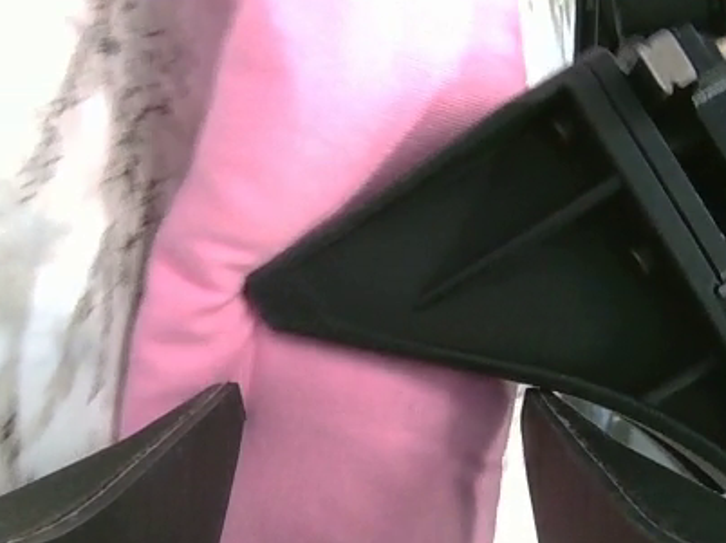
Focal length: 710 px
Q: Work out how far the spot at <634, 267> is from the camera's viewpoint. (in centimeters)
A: About 13.5 cm.
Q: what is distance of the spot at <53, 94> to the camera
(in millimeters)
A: It's about 140 mm away.
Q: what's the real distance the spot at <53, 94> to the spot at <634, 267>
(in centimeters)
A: Around 11.7 cm.
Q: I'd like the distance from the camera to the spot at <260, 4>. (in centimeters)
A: Roughly 13.8 cm.
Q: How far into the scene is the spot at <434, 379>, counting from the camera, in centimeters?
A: Roughly 14.9 cm.
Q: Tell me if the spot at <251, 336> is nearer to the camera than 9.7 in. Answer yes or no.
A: yes
